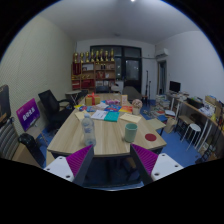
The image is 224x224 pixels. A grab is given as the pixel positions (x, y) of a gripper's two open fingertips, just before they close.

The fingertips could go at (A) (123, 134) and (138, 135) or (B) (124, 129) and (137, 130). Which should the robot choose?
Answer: B

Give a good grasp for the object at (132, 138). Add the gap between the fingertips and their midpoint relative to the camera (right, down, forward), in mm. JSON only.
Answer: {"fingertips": [[124, 129], [137, 131]], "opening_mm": 90, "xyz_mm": [121, 122, 555]}

